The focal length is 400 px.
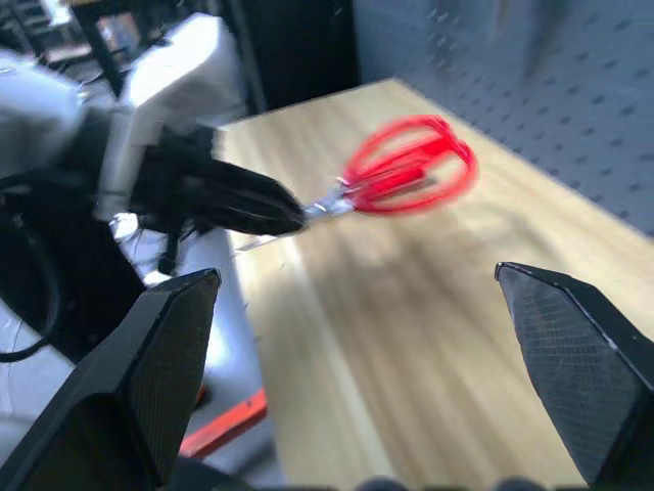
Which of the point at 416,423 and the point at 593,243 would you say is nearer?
the point at 416,423

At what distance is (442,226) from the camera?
13.00 inches

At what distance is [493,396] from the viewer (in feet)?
0.721

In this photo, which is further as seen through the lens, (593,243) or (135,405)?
(593,243)

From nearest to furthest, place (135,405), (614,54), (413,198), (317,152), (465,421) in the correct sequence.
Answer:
(135,405) < (465,421) < (614,54) < (413,198) < (317,152)

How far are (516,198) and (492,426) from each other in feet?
0.665

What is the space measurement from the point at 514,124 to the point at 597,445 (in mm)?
371

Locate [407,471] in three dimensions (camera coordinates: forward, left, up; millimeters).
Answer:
(199, -42, -113)

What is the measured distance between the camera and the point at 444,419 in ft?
0.705

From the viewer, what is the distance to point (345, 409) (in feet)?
0.750

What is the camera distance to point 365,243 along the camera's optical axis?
1.085ft

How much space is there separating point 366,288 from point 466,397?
3.99 inches

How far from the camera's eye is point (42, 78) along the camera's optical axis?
19.0cm

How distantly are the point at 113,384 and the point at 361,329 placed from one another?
0.219m

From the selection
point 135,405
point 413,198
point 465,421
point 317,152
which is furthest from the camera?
point 317,152

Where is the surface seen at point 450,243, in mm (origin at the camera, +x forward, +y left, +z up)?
(313, -99, 1)

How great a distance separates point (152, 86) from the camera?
0.179 metres

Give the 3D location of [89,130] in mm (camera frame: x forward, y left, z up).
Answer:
(193, 113, 56)

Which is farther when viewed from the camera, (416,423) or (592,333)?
(416,423)

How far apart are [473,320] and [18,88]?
0.904 feet

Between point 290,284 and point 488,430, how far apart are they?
0.166 metres

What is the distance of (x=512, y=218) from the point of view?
12.72 inches

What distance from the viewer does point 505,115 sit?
388 mm
